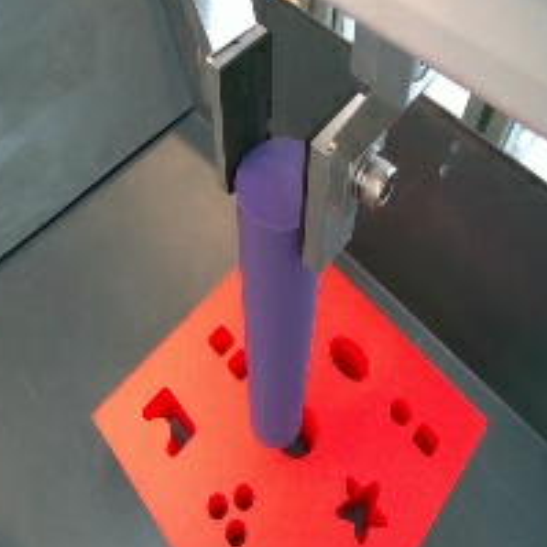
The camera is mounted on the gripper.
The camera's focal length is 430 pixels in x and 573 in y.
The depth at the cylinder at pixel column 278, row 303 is 17 cm.
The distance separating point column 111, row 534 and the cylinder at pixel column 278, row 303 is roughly 27 cm.
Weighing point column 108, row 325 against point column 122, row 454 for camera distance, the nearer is point column 122, row 454.
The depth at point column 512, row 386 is 40 cm.
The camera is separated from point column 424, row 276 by 42 cm.
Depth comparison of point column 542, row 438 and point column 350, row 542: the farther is point column 542, row 438.
